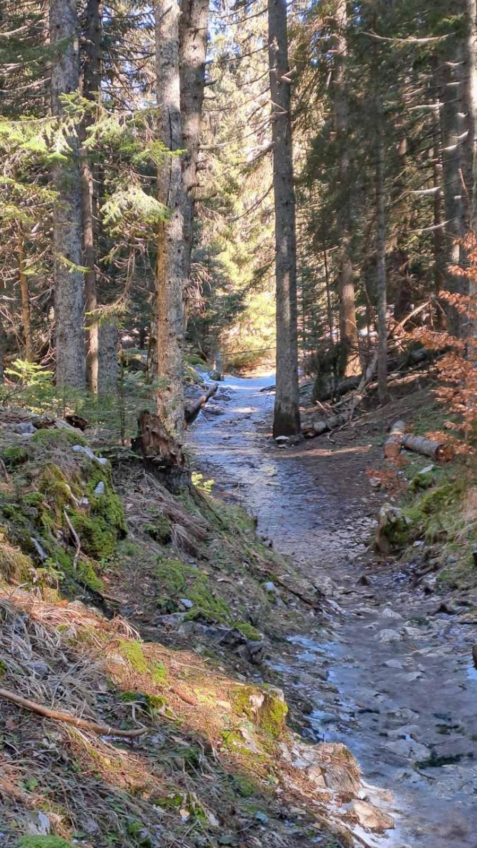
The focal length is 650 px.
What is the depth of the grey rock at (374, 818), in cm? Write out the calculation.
Edges: (351, 801), (394, 828)
Actual size ≈ 23.7 cm
Size in pixels = √((394 - 351)² + (828 - 801)²) = 51 px
Distance = focal length × actual size / size in pixels = 650 × 23.7 / 51 = 302.1 cm
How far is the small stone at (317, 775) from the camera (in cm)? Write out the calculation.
Edges: (312, 765), (320, 788)
Actual size ≈ 12.0 cm
Size in pixels = √((320 - 312)² + (788 - 765)²) = 24 px
Distance = focal length × actual size / size in pixels = 650 × 12.0 / 24 = 325.0 cm
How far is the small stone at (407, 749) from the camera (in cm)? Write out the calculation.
Edges: (387, 741), (428, 756)
Actual size ≈ 26.4 cm
Size in pixels = √((428 - 387)² + (756 - 741)²) = 44 px
Distance = focal length × actual size / size in pixels = 650 × 26.4 / 44 = 390.0 cm
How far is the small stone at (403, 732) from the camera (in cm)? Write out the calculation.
Edges: (388, 732), (418, 732)
Actual size ≈ 18.9 cm
Size in pixels = 418 - 388 = 30 px
Distance = focal length × actual size / size in pixels = 650 × 18.9 / 30 = 409.5 cm
